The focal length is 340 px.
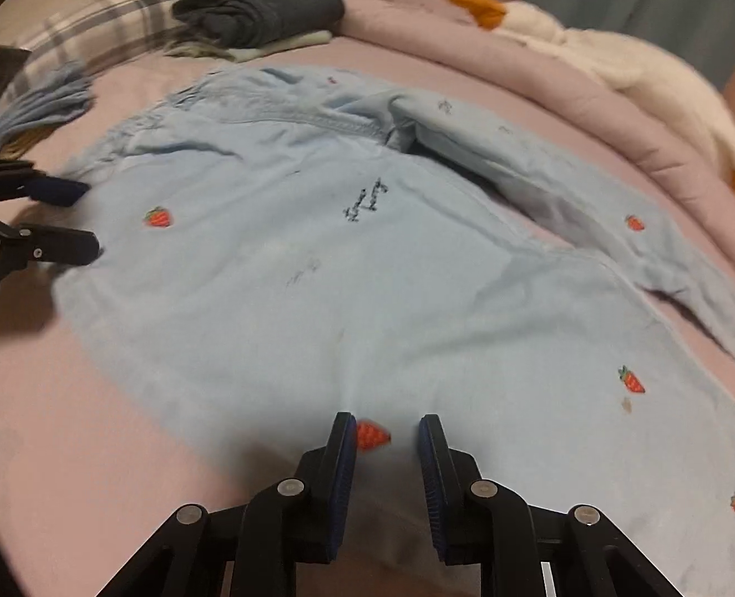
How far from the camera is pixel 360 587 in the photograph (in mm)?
77

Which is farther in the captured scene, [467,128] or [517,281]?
[467,128]

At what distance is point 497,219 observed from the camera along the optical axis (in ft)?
0.616

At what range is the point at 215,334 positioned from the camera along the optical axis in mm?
125

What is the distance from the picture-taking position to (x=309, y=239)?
0.157 m

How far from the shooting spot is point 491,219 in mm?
186

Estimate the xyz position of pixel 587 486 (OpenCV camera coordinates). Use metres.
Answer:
(0.089, 0.075, 0.103)

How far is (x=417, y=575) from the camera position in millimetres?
81

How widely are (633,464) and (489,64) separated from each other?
498mm

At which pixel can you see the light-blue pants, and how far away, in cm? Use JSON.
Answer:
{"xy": [392, 268], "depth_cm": 15.4}

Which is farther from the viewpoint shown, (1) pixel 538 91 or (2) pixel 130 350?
(1) pixel 538 91

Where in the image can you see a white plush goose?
(641, 69)

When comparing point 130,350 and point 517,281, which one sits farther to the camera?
point 517,281

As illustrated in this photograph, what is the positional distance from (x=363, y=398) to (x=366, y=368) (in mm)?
12

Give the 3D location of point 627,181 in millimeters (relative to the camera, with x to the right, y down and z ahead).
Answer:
(298, -149, 299)

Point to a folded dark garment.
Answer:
(259, 8)

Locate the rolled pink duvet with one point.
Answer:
(697, 179)

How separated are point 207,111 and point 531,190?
247 mm

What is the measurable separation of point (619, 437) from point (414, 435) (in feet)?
0.329

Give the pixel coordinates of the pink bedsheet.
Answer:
(87, 457)

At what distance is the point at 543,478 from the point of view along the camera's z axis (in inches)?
4.12

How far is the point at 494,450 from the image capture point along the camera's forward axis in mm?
111
